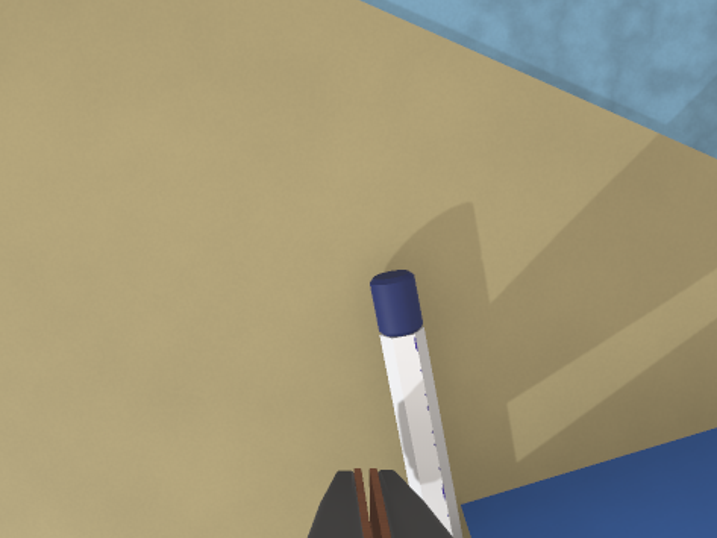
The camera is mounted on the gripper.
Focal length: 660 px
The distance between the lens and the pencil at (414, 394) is 6 inches.
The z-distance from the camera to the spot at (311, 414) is 6 inches.
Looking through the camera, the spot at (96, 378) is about 6 inches away.
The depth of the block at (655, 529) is 5 inches.
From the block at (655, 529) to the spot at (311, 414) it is 3 inches.
